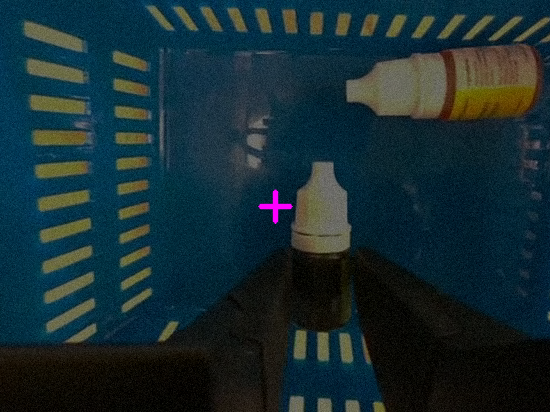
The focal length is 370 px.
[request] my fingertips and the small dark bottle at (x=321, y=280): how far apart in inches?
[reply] About 0.2 in
